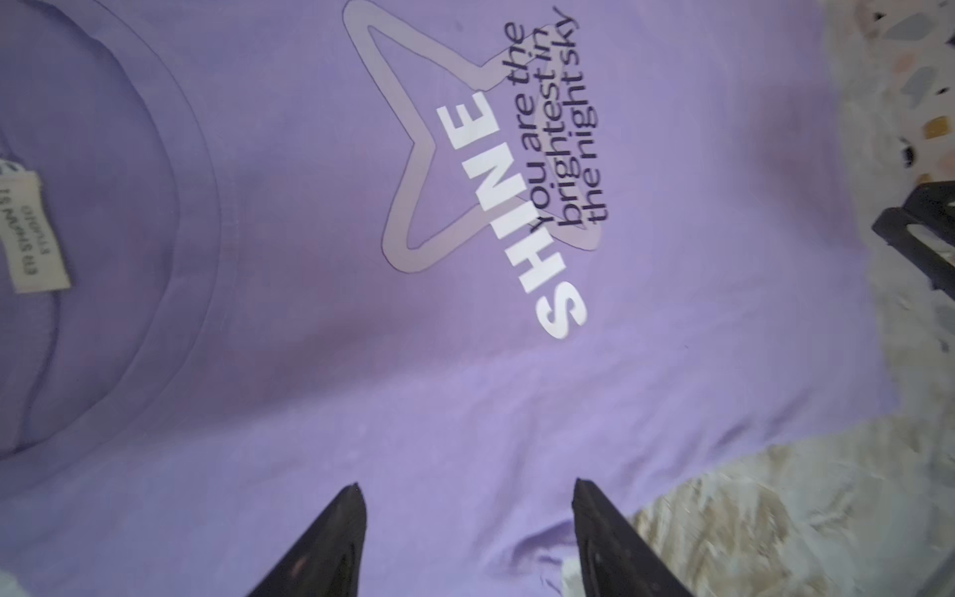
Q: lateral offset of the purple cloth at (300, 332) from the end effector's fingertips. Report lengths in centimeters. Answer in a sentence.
The TCP must translate sideways to align with the purple cloth at (300, 332), by 7.7 centimeters to the left.
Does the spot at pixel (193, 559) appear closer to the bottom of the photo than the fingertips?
Yes.
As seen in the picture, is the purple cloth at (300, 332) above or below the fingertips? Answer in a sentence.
In the picture, the purple cloth at (300, 332) is above the fingertips.
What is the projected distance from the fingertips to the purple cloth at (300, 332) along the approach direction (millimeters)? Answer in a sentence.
Depth-wise, along the approach, the purple cloth at (300, 332) lies in front of the fingers by 73 millimeters.
